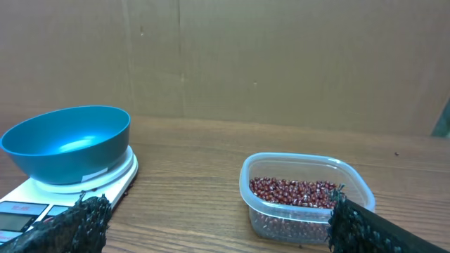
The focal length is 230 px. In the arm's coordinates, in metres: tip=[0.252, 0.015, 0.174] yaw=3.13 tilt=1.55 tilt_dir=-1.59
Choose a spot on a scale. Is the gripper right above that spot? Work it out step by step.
Scale: at (21, 204)
Spot straight below the gripper: below the picture
Gap right in the picture ≈ -0.268 m
Gap up in the picture ≈ 0.159 m
Picture right, in the arm's axes = (cos(yaw), sin(yaw)) = (cos(3.13), sin(3.13)) = (-1.000, 0.012)
Picture up, in the arm's axes = (-sin(yaw), cos(yaw)) = (-0.012, -1.000)
Move = gap right × picture right + gap up × picture up = -0.268 × (-1.000, 0.012) + 0.159 × (-0.012, -1.000) = (0.266, -0.162) m
Target = tip + move = (0.252, 0.015) + (0.266, -0.162) = (0.518, -0.147) m
Length of the move = √(0.266² + (-0.162)²) = 0.311 m
Lined up (within 0.02 m)? 0.311 ≥ 0.02, so no
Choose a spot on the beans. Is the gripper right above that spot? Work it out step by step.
Beans: at (292, 190)
Spot straight below the gripper: below the picture
Gap right in the picture ≈ 0.101 m
Gap up in the picture ≈ 0.178 m
Picture right, in the arm's axes = (cos(yaw), sin(yaw)) = (cos(3.13), sin(3.13)) = (-1.000, 0.012)
Picture up, in the arm's axes = (-sin(yaw), cos(yaw)) = (-0.012, -1.000)
Move = gap right × picture right + gap up × picture up = 0.101 × (-1.000, 0.012) + 0.178 × (-0.012, -1.000) = (-0.103, -0.177) m
Target = tip + move = (0.252, 0.015) + (-0.103, -0.177) = (0.149, -0.162) m
Length of the move = √((-0.103)² + (-0.177)²) = 0.205 m
Lined up (within 0.02 m)? 0.205 ≥ 0.02, so no
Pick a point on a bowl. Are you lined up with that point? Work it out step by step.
Bowl: at (67, 141)
Spot straight below the gripper: below the picture
Gap right in the picture ≈ -0.272 m
Gap up in the picture ≈ 0.278 m
Picture right, in the arm's axes = (cos(yaw), sin(yaw)) = (cos(3.13), sin(3.13)) = (-1.000, 0.012)
Picture up, in the arm's axes = (-sin(yaw), cos(yaw)) = (-0.012, -1.000)
Move = gap right × picture right + gap up × picture up = -0.272 × (-1.000, 0.012) + 0.278 × (-0.012, -1.000) = (0.269, -0.281) m
Target = tip + move = (0.252, 0.015) + (0.269, -0.281) = (0.521, -0.266) m
Length of the move = √(0.269² + (-0.281)²) = 0.389 m
Lined up (within 0.02 m)? 0.389 ≥ 0.02, so no
